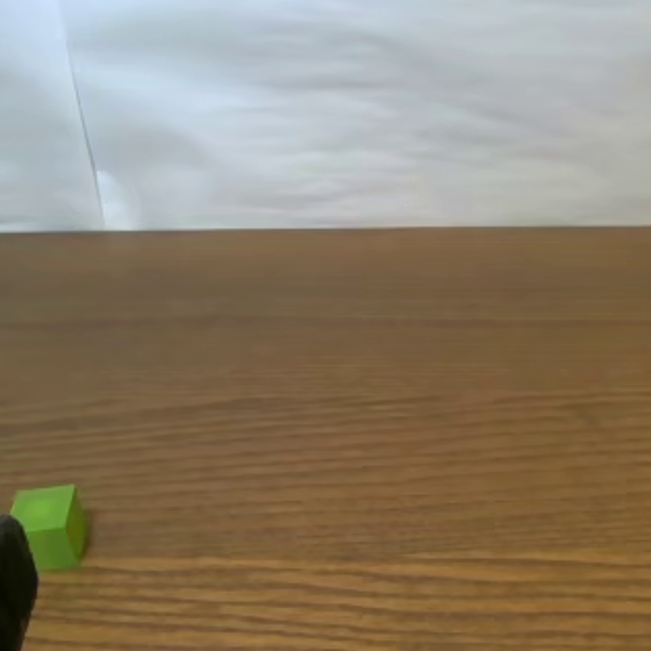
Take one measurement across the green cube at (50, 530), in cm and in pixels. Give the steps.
Physical size ≈ 3.6 cm
Edges: (45, 489), (56, 568)
Size in pixels = √((56 − 45)² + (568 − 489)²) = 80 px
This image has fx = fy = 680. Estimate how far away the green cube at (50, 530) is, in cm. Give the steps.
Depth = focal length × physical size / size in pixels = 680 × 3.6 / 80 = 30.6 cm
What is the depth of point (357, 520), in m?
0.33
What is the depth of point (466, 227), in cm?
62.9
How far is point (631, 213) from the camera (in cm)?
62.3
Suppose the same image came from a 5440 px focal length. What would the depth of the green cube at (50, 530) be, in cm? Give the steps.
Depth = focal length × physical size / size in pixels = 5440 × 3.6 / 80 = 244.8 cm
